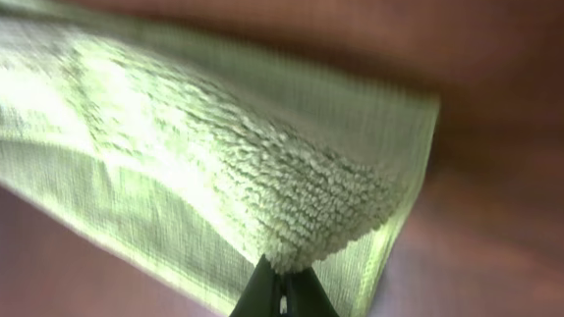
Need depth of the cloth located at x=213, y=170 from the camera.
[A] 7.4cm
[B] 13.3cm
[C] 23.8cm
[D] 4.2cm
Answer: B
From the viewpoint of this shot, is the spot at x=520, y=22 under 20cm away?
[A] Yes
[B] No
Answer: A
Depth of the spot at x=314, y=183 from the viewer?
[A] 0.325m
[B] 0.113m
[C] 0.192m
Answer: B
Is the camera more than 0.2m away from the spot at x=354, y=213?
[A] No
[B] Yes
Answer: A
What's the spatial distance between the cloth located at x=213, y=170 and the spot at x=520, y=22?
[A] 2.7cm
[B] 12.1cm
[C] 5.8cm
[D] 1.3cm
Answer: B
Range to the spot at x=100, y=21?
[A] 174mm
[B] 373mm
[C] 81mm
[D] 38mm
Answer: A
